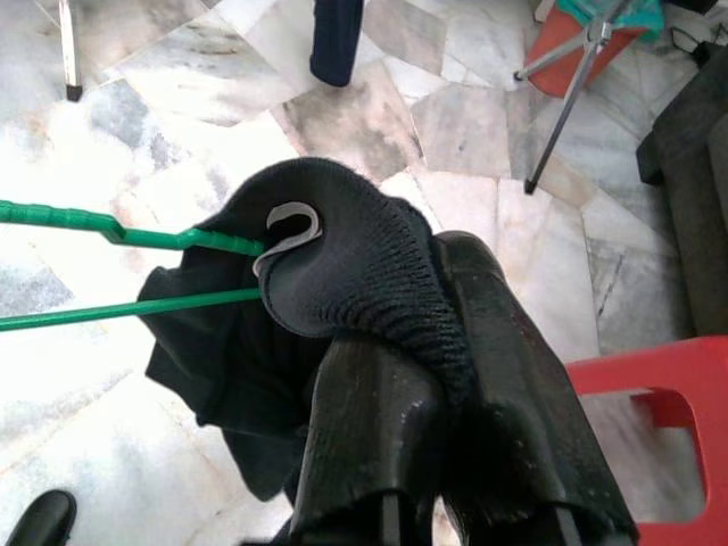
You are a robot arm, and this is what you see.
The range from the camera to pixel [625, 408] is 98.7 centimetres.
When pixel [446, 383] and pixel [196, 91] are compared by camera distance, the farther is pixel [196, 91].
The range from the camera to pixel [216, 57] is 111.9 centimetres.
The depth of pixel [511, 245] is 108.7 centimetres.
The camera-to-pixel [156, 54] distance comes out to 108.2 centimetres.
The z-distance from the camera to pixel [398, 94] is 120.6 centimetres.
